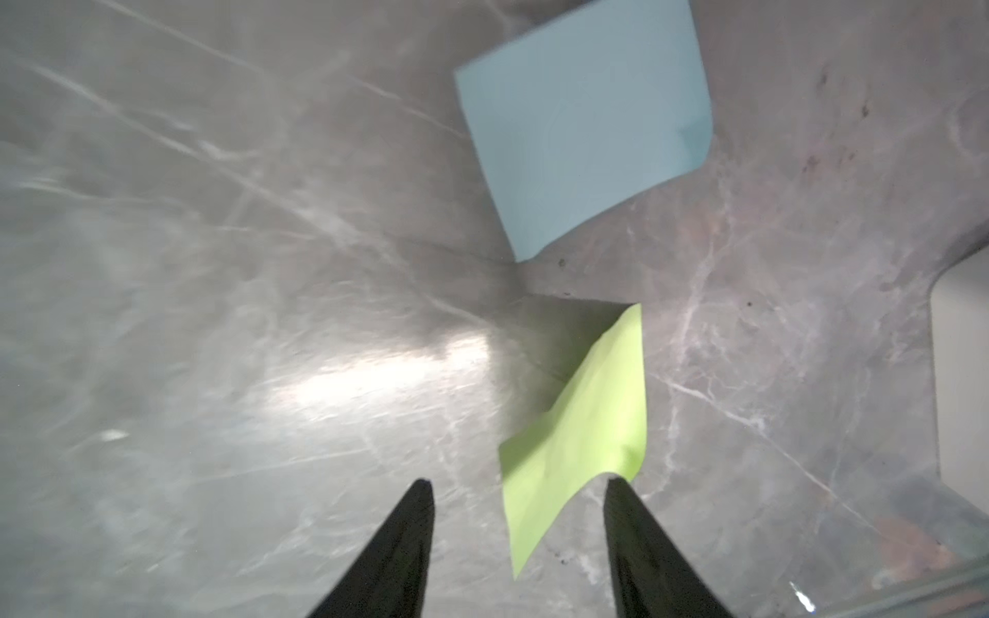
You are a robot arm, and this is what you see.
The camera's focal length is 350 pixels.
Question: Break down the path from the hand to the light blue page located at (585, 101) into its three gripper-frame parts. Use mm. Use signs: + is left and up and forward.
Answer: (-21, 91, 55)

Question: Estimate how much forward motion is left before the fingertips draw level with the green page located at (602, 397). Use mm.
Answer: 46

Question: gripper axis vs the green page located at (602, 397): inside 20 millimeters?
Answer: no

